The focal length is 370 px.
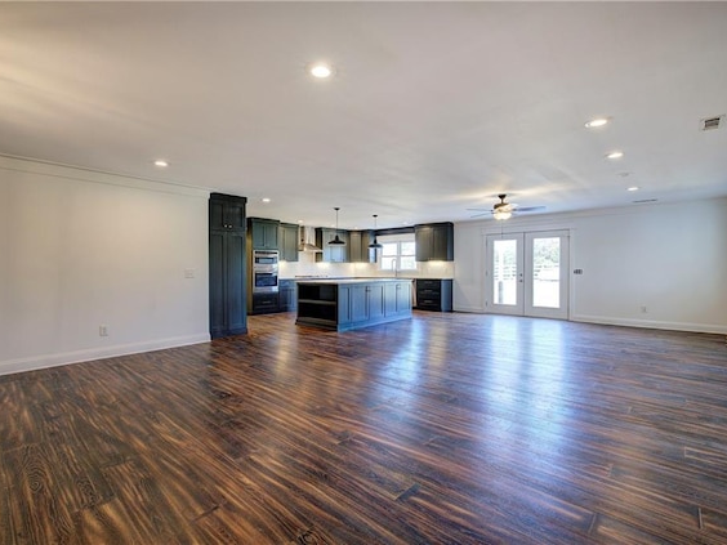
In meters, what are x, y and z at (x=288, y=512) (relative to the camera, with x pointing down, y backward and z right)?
(1.21, -1.83, -0.38)

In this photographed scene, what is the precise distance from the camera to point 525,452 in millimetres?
2494

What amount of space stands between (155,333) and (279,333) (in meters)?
2.13

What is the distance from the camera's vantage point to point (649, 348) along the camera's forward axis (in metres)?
5.74

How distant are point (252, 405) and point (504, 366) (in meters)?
3.06

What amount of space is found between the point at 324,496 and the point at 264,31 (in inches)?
99.2

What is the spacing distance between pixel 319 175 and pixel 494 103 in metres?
2.71

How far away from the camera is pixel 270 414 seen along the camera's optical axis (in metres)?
3.05

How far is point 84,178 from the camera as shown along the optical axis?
4584 millimetres

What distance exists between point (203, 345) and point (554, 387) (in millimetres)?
4793

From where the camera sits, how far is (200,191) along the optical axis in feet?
19.0

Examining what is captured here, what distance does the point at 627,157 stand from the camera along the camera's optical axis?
4353mm

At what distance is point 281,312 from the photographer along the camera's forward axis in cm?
993

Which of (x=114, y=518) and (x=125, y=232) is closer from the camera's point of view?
(x=114, y=518)

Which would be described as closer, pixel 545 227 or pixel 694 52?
pixel 694 52

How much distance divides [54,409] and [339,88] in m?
3.59

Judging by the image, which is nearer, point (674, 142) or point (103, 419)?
point (103, 419)

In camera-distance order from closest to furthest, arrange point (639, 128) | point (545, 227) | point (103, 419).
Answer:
point (103, 419)
point (639, 128)
point (545, 227)

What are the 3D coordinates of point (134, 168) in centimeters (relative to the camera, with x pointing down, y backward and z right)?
(-134, -456, -294)

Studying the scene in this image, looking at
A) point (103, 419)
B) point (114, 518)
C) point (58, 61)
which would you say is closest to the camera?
point (114, 518)

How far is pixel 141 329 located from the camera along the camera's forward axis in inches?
203

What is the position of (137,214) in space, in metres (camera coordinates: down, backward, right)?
(-0.83, -5.09, -3.24)

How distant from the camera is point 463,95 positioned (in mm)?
2732
